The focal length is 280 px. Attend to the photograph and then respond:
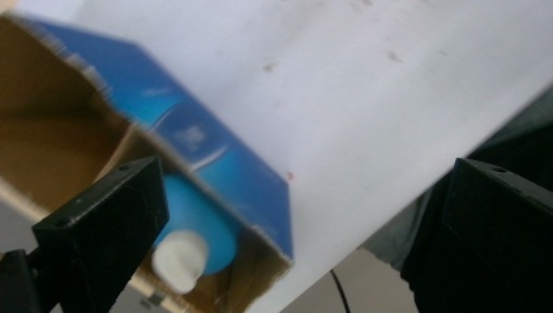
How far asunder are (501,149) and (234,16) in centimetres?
42.2

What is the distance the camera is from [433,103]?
0.34 metres

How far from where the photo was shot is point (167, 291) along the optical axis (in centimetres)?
22.6

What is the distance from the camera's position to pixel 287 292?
0.41 metres

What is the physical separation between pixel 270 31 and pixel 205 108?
0.376 ft

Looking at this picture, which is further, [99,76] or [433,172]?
[433,172]

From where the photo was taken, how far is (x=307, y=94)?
1.099 feet

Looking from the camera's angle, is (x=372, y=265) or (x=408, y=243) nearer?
(x=408, y=243)

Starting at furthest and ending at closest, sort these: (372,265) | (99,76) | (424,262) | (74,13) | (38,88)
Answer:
(372,265)
(424,262)
(74,13)
(38,88)
(99,76)

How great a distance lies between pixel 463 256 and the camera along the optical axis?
0.40 m

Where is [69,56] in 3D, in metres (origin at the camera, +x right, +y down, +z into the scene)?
(-0.132, -0.064, 0.180)

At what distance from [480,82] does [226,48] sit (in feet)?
0.99

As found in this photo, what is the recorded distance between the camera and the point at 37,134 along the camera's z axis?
24.5 cm

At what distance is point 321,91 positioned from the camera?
0.33 m

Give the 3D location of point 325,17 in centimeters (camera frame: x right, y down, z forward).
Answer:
(5.6, -15.3, 31.1)

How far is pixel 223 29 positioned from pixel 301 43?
0.09 meters

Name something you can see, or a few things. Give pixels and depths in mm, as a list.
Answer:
- bottle [194,235]: 190 mm
- blue box [214,162]: 232 mm

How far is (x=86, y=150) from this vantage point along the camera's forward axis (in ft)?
0.91
